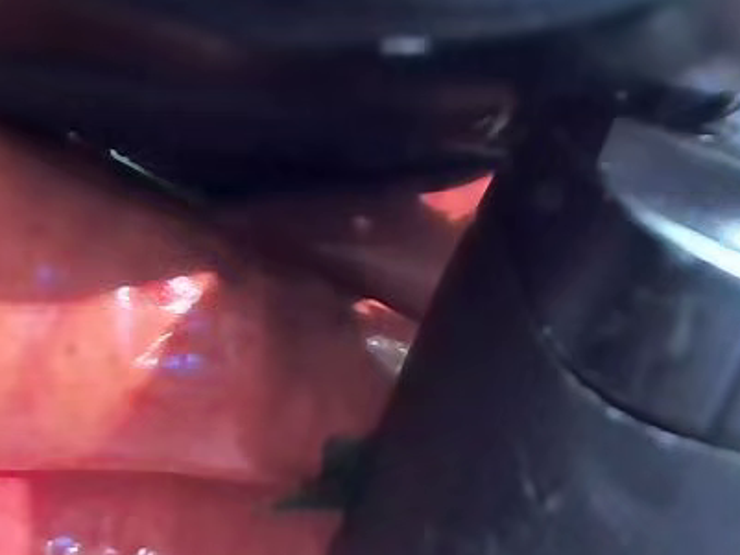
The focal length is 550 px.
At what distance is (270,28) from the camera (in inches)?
1.90

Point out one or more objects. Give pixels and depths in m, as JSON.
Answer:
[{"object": "carrots", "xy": [17, 356], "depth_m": 0.060}]

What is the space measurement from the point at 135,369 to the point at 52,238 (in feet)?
0.06

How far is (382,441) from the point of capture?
0.06m

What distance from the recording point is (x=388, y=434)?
5.9 centimetres

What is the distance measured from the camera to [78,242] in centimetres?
6.4

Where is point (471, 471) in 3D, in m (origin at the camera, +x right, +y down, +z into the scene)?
(0.009, 0.018, 0.050)

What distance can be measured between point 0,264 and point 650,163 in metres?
0.07

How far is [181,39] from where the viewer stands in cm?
5.0

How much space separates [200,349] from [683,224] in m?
0.05

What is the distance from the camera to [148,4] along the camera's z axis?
4.7 centimetres

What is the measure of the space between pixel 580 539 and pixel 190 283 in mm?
50

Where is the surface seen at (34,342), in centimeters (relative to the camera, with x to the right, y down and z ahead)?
(-3.6, 0.7, 6.0)

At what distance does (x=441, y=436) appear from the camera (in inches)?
2.05

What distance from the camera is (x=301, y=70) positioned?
0.05m
